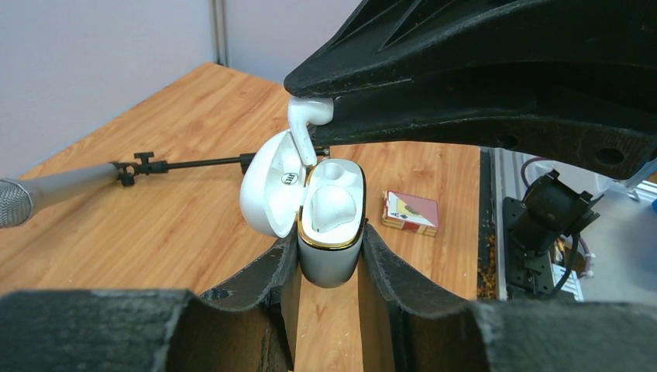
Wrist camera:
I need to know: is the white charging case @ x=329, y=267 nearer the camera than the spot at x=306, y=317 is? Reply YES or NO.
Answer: YES.
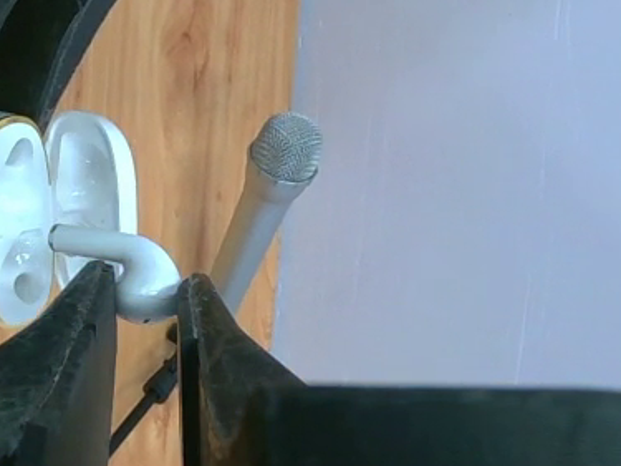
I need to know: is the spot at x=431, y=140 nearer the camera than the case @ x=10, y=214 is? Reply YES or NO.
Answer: NO.
